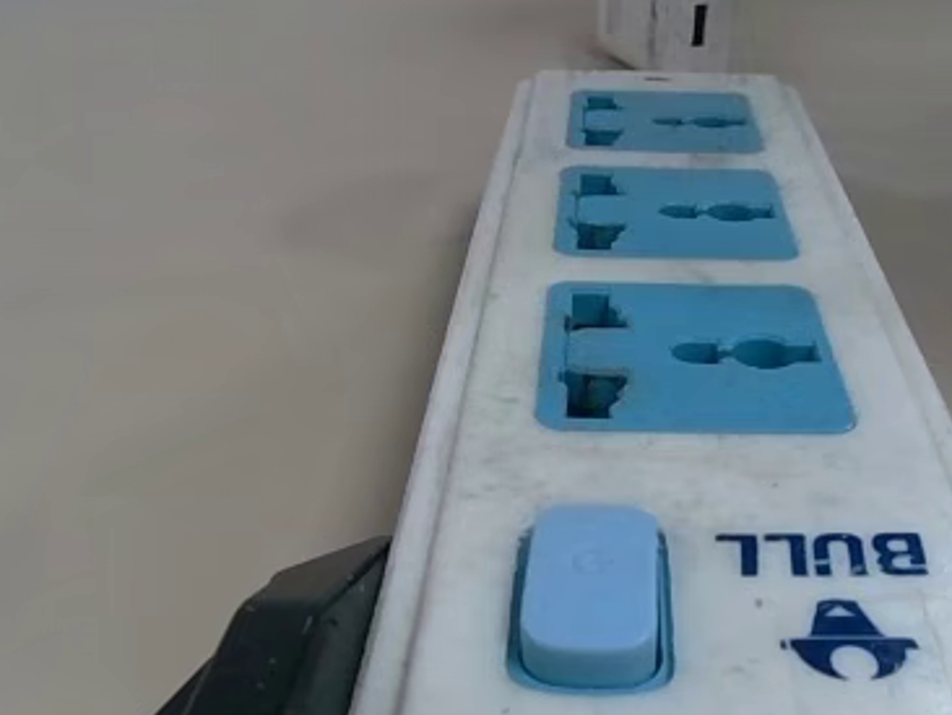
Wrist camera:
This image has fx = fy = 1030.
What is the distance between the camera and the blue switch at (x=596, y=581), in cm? The depth is 8.3 cm.
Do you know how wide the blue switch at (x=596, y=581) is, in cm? 1.2 cm wide.
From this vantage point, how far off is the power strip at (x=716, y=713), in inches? That's 3.0 in.
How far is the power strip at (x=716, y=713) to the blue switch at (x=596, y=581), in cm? Close to 1.4 cm.
